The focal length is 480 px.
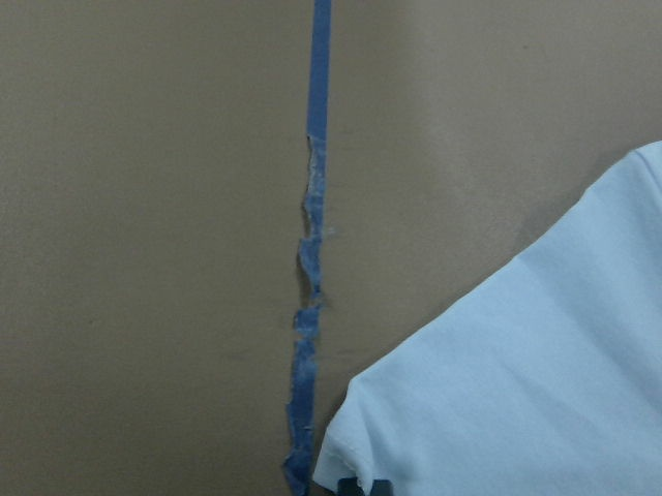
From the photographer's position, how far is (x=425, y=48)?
0.906 feet

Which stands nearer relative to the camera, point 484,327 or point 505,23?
point 484,327

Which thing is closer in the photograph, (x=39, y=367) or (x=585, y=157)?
(x=39, y=367)

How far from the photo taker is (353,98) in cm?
25.1

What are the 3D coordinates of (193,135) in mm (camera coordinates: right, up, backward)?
(-66, 55, -229)

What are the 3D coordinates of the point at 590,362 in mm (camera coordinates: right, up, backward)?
(104, -45, -193)

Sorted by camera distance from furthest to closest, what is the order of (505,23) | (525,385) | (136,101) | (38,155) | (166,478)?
1. (505,23)
2. (136,101)
3. (38,155)
4. (525,385)
5. (166,478)

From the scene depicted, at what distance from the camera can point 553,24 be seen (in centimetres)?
29.9

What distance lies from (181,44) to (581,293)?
234 mm

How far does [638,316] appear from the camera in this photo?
0.20 meters

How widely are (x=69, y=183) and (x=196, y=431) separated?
4.81 inches

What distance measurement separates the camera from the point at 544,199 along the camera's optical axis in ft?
0.76

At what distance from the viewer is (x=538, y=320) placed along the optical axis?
0.20 m

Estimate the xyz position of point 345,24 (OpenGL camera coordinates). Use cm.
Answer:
(0.8, 13.2, -27.9)

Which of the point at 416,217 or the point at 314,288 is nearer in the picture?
the point at 314,288

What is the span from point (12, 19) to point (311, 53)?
6.34 inches

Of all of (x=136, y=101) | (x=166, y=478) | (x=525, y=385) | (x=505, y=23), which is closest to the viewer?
(x=166, y=478)

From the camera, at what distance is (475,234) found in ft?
0.71

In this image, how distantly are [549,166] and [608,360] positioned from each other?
0.10 meters

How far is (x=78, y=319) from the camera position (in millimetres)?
181

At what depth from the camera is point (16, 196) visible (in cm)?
20.4

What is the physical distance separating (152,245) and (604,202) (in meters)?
0.21

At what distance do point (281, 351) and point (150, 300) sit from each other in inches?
2.18
